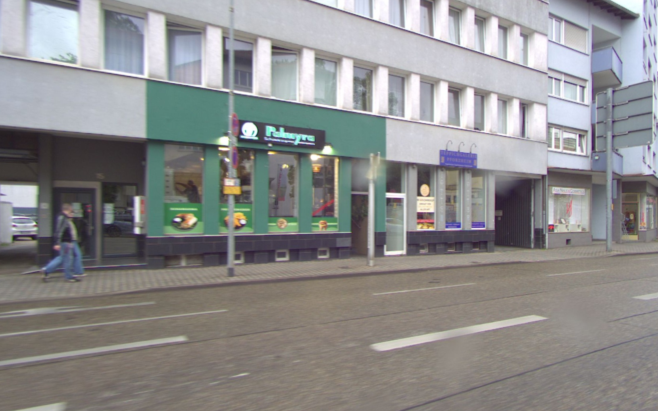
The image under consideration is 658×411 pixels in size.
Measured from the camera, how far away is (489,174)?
17.6m

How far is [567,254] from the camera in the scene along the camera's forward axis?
17055 millimetres

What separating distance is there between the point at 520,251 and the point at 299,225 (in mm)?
10511

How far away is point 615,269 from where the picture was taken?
37.2ft

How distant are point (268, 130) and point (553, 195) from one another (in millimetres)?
16525

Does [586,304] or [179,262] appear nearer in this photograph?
[586,304]

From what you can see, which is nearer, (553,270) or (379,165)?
(553,270)

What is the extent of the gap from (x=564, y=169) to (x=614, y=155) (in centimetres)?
455

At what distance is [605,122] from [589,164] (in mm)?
3023

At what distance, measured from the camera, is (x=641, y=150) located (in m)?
24.4

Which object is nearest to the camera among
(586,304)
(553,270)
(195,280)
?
(586,304)

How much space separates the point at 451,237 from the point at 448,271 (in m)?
5.62

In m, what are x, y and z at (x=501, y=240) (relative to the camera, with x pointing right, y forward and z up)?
(9.54, 21.26, -1.85)

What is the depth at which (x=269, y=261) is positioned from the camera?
12549mm

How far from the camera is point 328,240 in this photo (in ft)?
45.1

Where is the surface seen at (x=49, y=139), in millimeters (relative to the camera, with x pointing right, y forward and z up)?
(-8035, 11614, 1827)

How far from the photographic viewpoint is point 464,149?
54.9ft

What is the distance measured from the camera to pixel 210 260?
11.9 meters

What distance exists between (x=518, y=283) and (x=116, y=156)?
39.2 feet

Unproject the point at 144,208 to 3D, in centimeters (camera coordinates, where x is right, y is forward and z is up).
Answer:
(-515, 1115, -9)

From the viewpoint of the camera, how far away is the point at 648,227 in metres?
27.8

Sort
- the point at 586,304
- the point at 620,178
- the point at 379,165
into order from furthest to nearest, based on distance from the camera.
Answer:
the point at 620,178 → the point at 379,165 → the point at 586,304

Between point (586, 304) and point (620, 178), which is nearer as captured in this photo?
point (586, 304)
